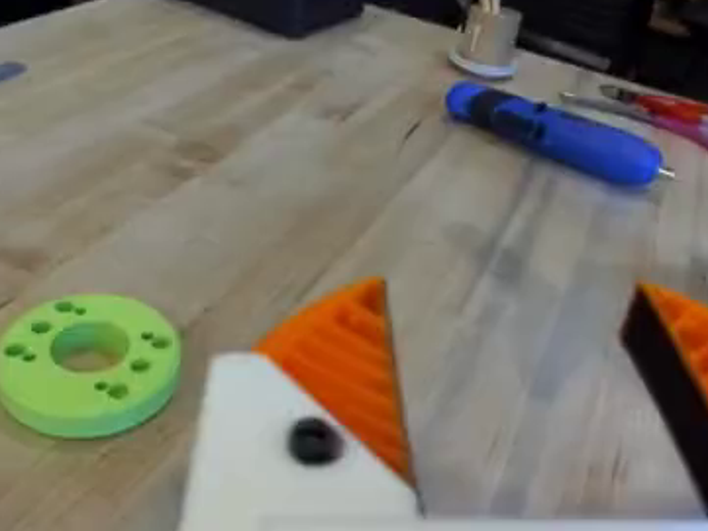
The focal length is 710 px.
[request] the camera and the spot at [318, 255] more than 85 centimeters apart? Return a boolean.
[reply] false
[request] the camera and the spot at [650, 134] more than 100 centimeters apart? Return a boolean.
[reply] false
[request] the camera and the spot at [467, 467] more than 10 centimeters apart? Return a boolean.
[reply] true
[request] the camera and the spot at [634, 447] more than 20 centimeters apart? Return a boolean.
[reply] true
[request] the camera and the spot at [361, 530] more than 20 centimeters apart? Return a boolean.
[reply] false
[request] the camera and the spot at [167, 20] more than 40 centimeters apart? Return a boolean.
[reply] true
